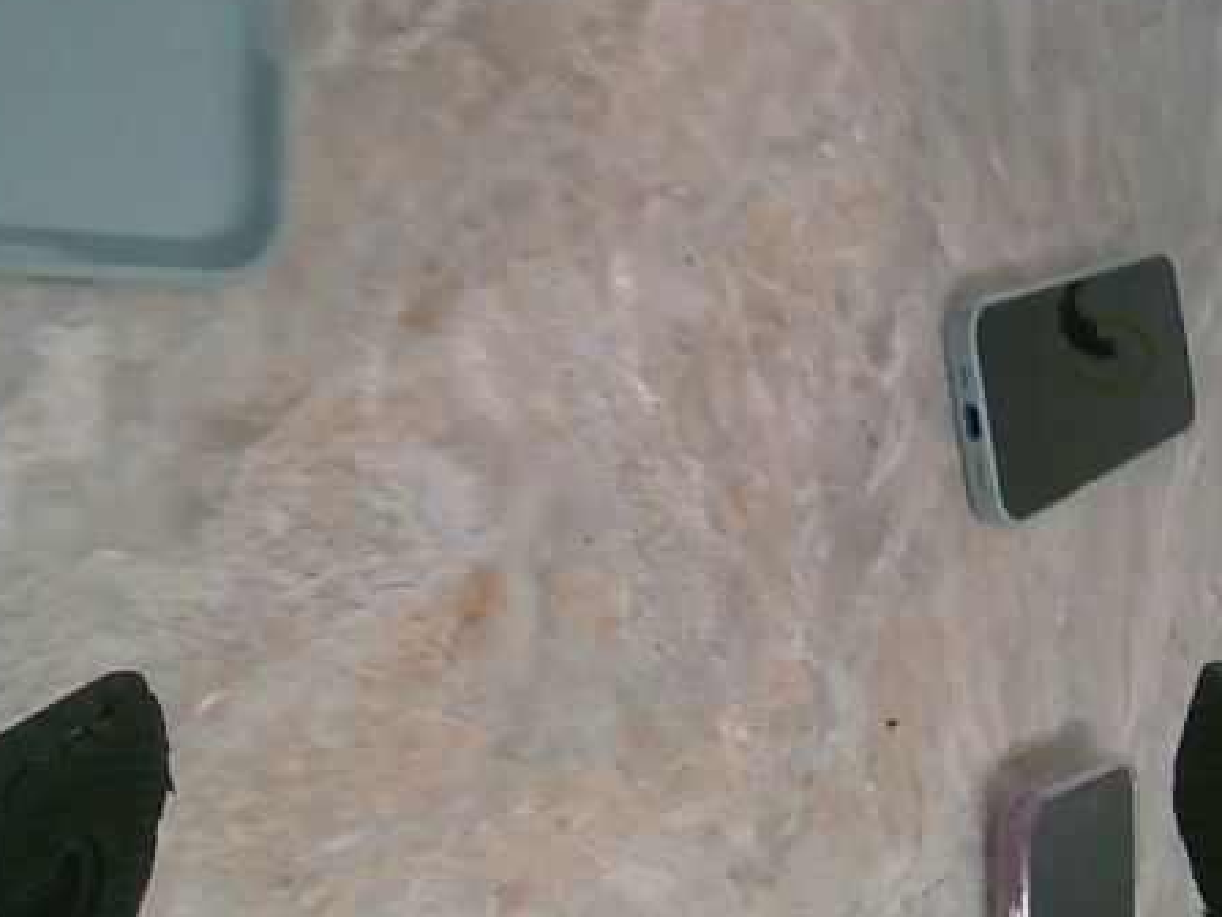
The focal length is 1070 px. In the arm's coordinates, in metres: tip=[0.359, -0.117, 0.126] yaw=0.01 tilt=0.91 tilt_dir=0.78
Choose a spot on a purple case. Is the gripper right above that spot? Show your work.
Purple case: pixel (1067, 891)
Spot straight below the gripper: (200, 605)
Error right in the picture ≈ 0.268 m
Error up in the picture ≈ -0.113 m
Picture right, in the arm's axes = (cos(yaw), sin(yaw)) = (cos(0.01), sin(0.01)) = (1.000, 0.010)
Picture up, in the arm's axes = (-sin(yaw), cos(yaw)) = (-0.010, 1.000)
Move = error right × picture right + error up × picture up = 0.268 × (1.000, 0.010) + (-0.113) × (-0.010, 1.000) = (0.269, -0.110) m
New position = tip + move = (0.359, -0.117) + (0.269, -0.110) = (0.628, -0.227) m
Length of the move = √(0.269² + (-0.110)²) = 0.291 m
Lined up (within 0.02 m)? 0.291 ≥ 0.02, so no
